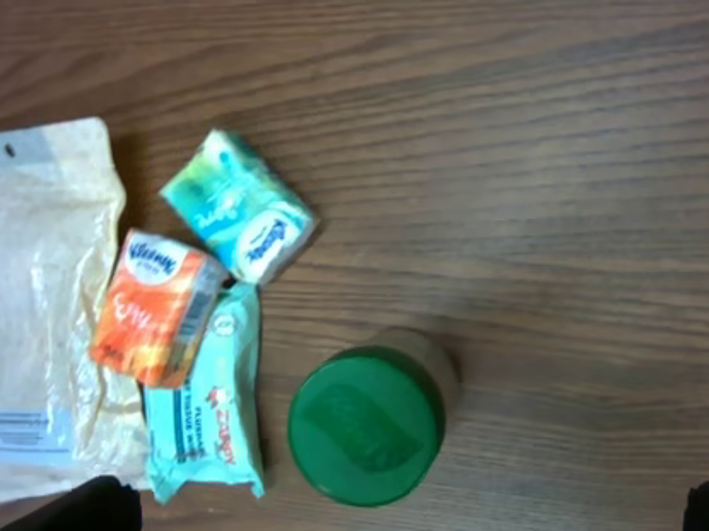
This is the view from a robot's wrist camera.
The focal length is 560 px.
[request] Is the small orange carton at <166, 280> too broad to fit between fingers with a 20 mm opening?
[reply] Yes.
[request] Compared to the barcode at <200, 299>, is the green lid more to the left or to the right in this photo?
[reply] Right.
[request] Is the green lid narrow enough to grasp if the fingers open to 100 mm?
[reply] Yes.
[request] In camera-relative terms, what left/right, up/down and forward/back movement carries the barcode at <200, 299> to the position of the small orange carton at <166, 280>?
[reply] 15 mm left, 10 mm up and 8 mm back.
